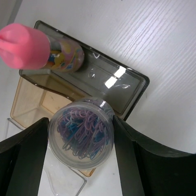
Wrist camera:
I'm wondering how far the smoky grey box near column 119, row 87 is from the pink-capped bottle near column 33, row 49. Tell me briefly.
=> ~14.2 centimeters
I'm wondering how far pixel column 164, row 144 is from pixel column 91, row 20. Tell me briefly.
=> ~21.3 centimeters
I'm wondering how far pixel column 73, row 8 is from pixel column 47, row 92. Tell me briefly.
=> ~14.9 centimeters
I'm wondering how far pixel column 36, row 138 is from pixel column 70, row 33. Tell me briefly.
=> ~19.8 centimeters
